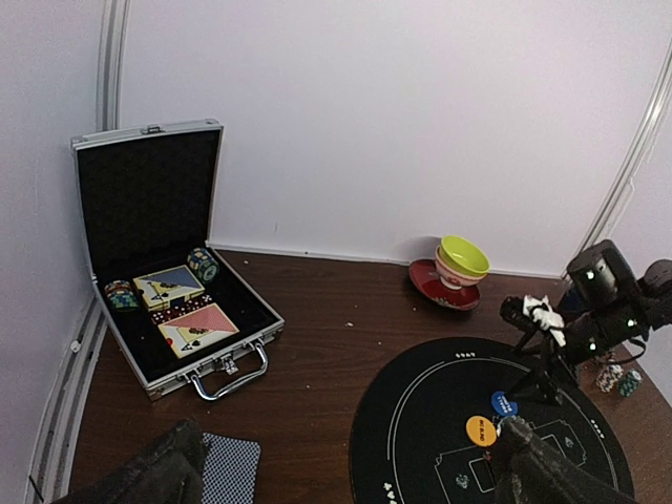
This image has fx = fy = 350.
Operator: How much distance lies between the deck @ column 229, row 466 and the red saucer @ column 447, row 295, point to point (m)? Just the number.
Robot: 0.506
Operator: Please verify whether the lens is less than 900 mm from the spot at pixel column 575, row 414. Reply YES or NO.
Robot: YES
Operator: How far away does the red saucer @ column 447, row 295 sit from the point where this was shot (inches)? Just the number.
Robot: 26.4
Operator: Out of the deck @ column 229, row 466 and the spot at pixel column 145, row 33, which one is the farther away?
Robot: spot at pixel column 145, row 33
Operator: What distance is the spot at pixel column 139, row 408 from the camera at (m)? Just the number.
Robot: 0.331
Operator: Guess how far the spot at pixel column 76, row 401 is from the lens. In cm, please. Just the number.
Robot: 32.2
